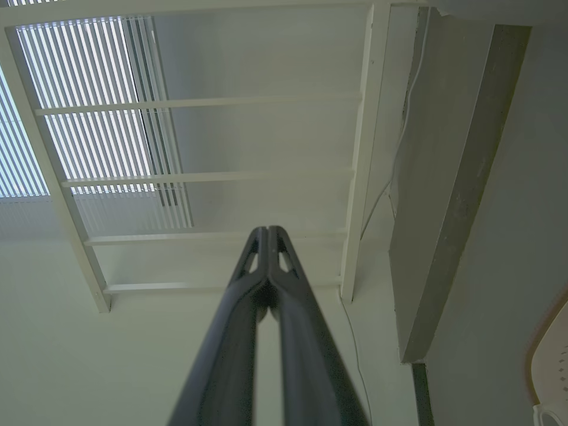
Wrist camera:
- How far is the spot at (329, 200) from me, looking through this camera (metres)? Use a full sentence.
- The spot at (329, 200) has a depth from the camera of 1.052 metres.
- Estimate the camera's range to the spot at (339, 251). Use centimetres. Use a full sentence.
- The spot at (339, 251) has a depth from the camera of 101.4 centimetres.
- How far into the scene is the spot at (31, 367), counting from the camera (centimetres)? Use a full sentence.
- In this image, the depth of the spot at (31, 367) is roughly 84.9 centimetres.
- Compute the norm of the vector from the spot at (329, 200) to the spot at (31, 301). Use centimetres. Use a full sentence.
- Going straight from the spot at (329, 200) to the spot at (31, 301) covers 112.1 centimetres.
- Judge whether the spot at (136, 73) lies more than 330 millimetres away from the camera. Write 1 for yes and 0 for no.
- 1
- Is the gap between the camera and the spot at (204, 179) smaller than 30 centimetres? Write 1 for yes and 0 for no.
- 0
